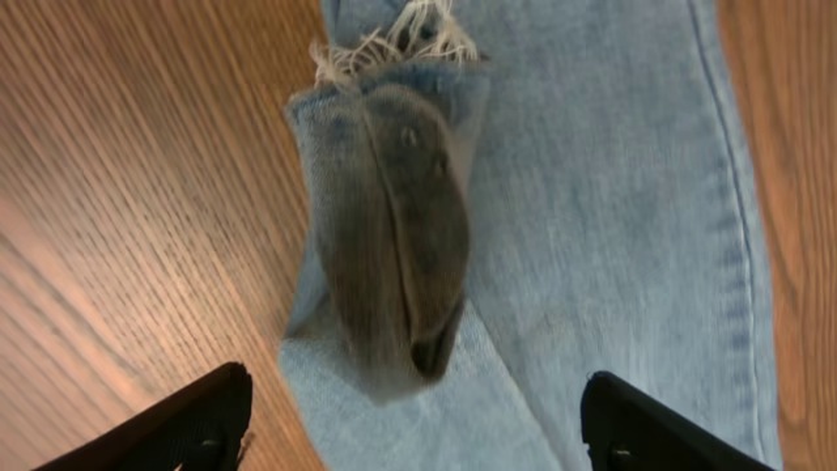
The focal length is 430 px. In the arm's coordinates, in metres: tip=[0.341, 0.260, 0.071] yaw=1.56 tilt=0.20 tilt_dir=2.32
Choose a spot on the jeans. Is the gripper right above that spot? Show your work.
Jeans: at (617, 281)
Where the gripper would land: (389, 267)
Gap right in the picture ≈ 0.100 m
Gap up in the picture ≈ -0.014 m
Picture right, in the arm's axes = (cos(yaw), sin(yaw)) = (cos(1.56), sin(1.56)) = (0.011, 1.000)
Picture up, in the arm's axes = (-sin(yaw), cos(yaw)) = (-1.000, 0.011)
Move = gap right × picture right + gap up × picture up = 0.100 × (0.011, 1.000) + (-0.014) × (-1.000, 0.011) = (0.015, 0.100) m
Goal = tip + move = (0.341, 0.260) + (0.015, 0.100) = (0.356, 0.360) m
Length of the move = √(0.015² + 0.100²) = 0.101 m
Lined up (within 0.02 m)? 0.101 ≥ 0.02, so no
